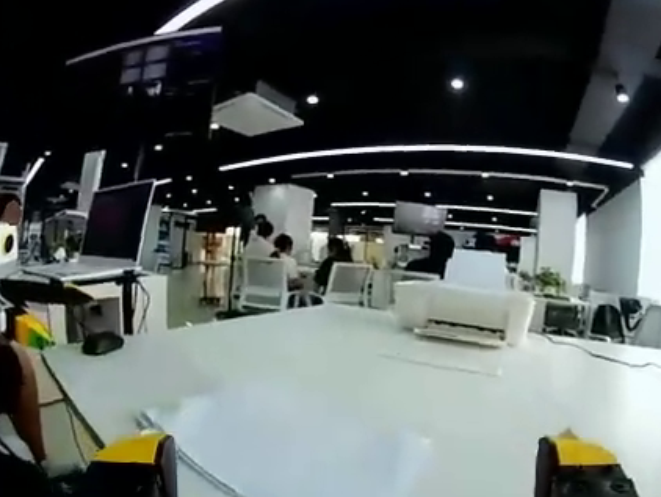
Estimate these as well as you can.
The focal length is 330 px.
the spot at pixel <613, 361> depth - 0.609m.
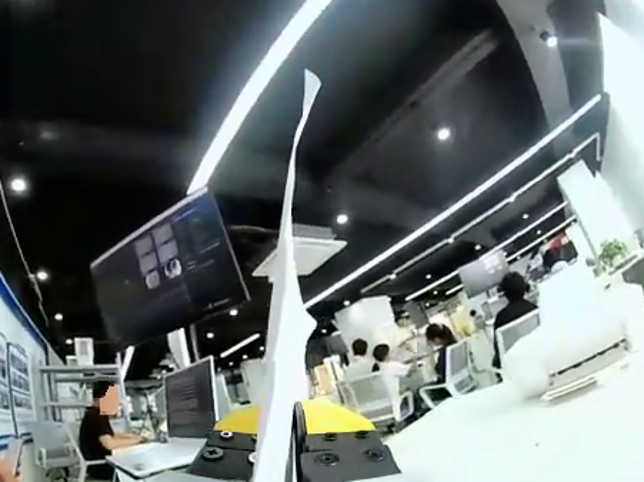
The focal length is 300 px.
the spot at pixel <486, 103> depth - 2.660m.
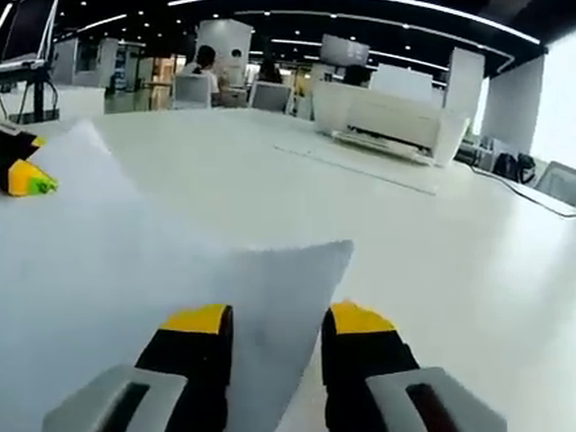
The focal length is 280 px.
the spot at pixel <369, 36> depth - 4.580m.
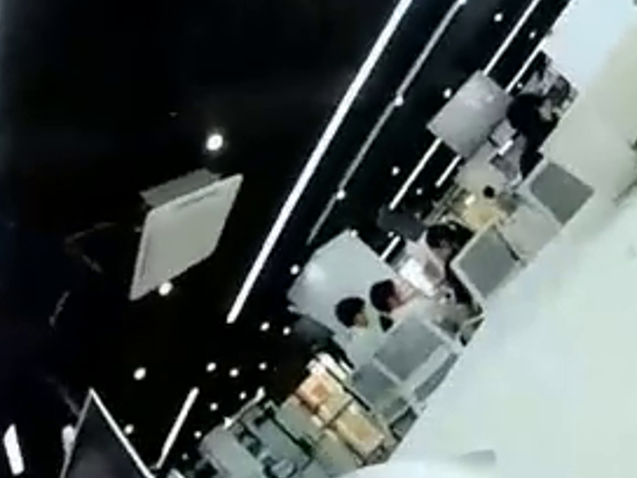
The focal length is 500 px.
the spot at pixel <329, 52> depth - 3.884m.
